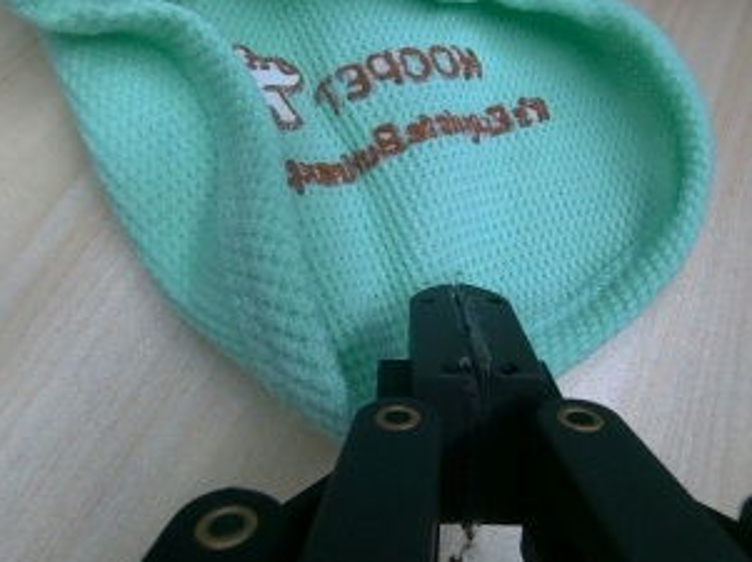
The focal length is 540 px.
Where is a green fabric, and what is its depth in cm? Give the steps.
Location: (523, 191)
Edges: (118, 214), (703, 214)
Size in the image = 703 - 118 = 585 px
Physical size ≈ 13.2 cm
Distance = focal length × physical size / size in the image = 540 × 13.2 / 585 = 12.2 cm
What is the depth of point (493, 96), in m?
0.123
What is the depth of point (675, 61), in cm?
12.8
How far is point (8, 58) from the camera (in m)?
0.120
